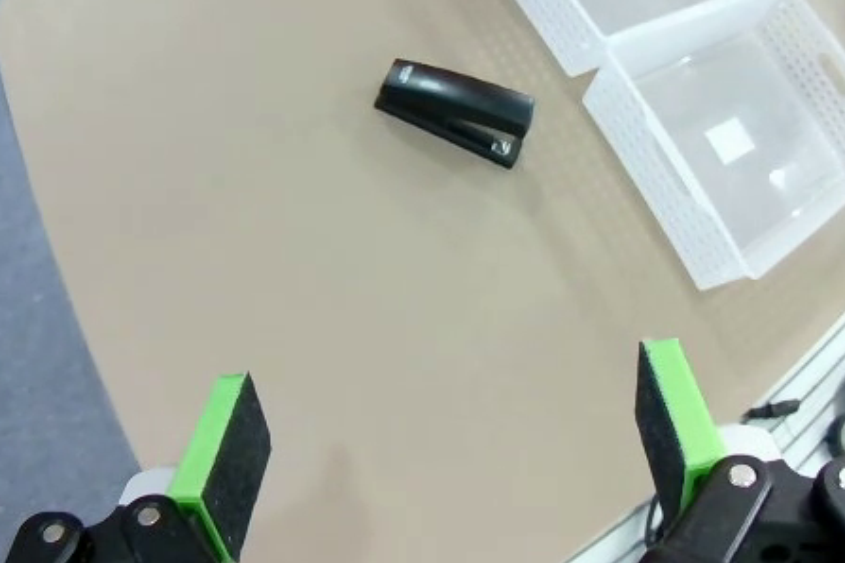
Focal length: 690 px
### Give the true size of the black stapler near 479,116 along its longest axis.
A. 19 centimeters
B. 11 centimeters
C. 6 centimeters
B

### camera to the black stapler near 479,116 distance pls
A. 24 centimeters
B. 50 centimeters
B

